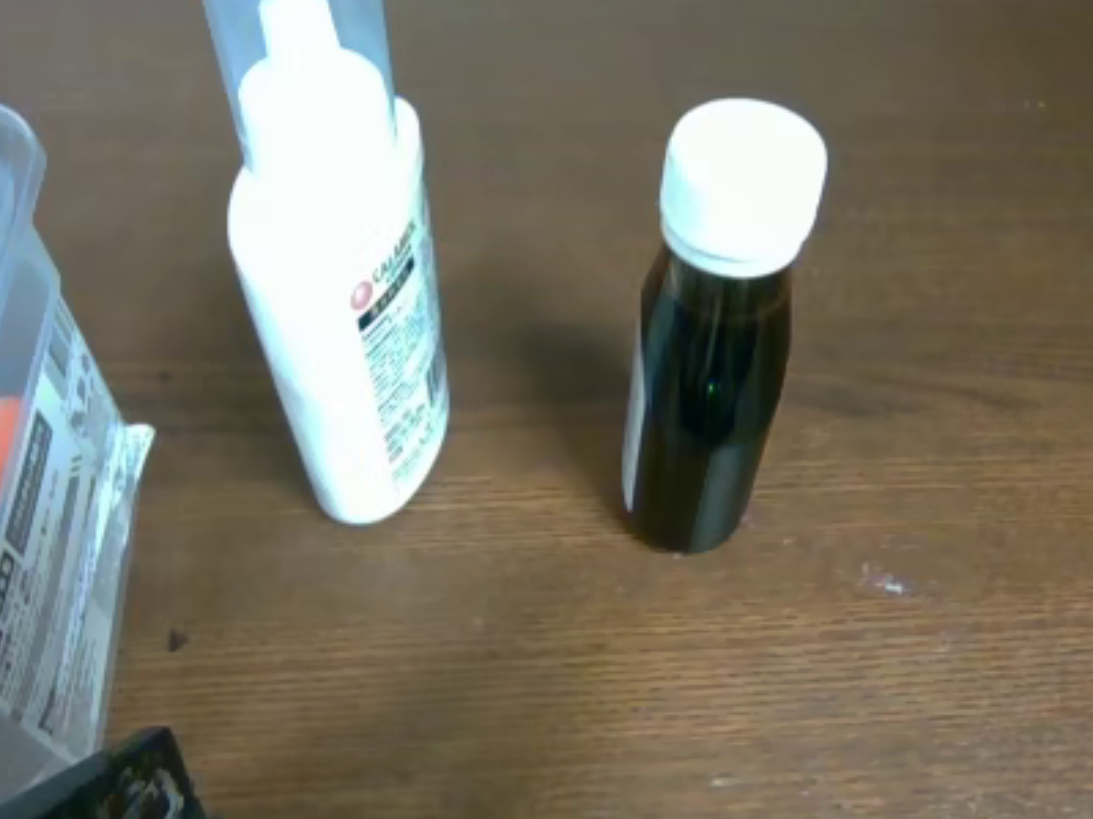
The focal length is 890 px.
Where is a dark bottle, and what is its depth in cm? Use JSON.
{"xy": [746, 162], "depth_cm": 16.3}
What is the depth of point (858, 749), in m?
0.21
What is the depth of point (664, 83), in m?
0.38
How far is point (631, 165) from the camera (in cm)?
34.4
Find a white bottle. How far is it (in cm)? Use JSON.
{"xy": [327, 217], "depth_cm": 16.8}
